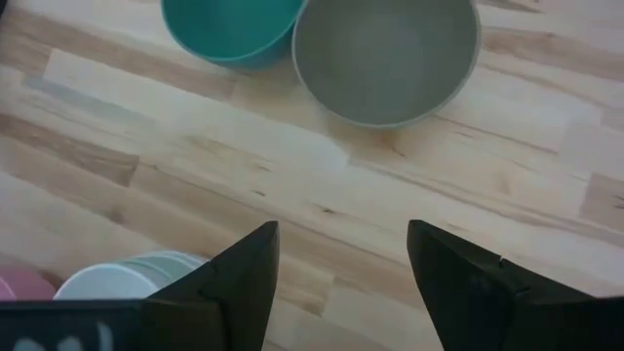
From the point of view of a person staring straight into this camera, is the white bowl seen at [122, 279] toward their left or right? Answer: right
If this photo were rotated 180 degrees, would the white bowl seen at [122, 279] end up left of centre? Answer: no
